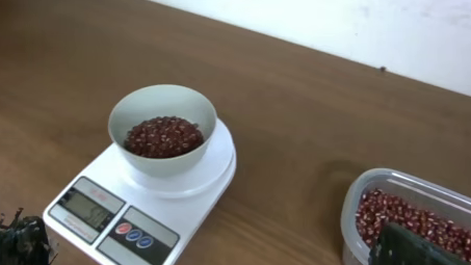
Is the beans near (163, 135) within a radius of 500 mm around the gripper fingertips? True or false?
True.
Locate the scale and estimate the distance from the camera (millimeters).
(119, 229), 354 mm
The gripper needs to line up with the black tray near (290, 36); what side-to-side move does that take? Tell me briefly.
I can't find the black tray in this picture.
